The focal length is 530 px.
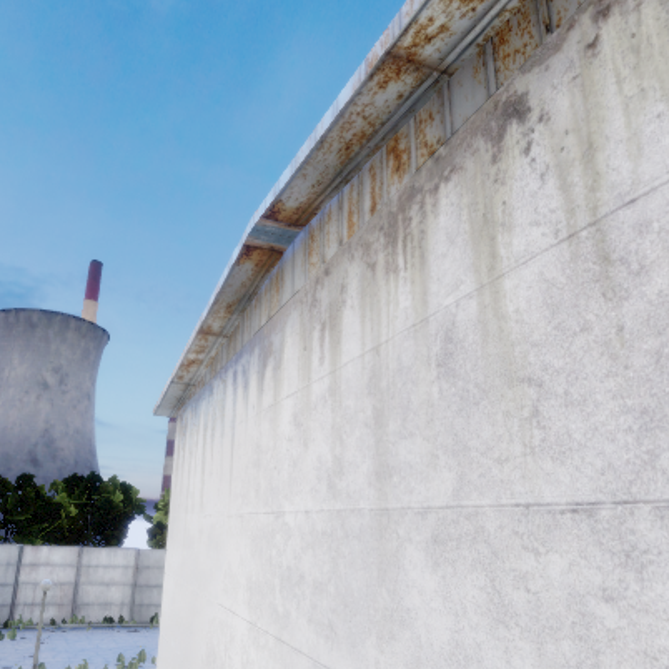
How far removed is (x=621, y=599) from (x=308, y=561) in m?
3.39

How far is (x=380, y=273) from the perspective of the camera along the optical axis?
4929mm

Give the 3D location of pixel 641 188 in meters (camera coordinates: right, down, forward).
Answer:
(1.40, -0.67, 2.81)

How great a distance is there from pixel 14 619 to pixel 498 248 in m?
29.2

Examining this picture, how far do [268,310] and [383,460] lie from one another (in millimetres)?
3886

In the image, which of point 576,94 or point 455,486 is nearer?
point 576,94

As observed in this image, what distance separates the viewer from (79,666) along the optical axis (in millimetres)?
16435

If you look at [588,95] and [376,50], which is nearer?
[588,95]

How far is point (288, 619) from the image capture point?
5.49m

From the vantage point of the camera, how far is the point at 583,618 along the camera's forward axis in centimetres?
262

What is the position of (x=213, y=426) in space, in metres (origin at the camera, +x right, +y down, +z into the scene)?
(-2.32, 1.77, 9.78)

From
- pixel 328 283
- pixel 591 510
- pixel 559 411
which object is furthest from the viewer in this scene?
pixel 328 283

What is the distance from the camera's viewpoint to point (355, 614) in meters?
4.35

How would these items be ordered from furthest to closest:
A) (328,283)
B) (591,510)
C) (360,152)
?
(328,283), (360,152), (591,510)

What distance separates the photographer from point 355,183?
571cm

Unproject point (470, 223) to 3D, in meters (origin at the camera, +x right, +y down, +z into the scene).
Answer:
(0.89, -0.74, 3.91)

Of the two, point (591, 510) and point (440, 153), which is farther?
point (440, 153)

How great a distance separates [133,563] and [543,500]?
28.6 meters

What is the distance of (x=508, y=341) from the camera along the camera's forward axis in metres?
3.38

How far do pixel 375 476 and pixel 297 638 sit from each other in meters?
2.21

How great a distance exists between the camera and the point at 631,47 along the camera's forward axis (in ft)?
9.88

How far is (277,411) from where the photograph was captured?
6.78 metres

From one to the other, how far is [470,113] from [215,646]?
307 inches
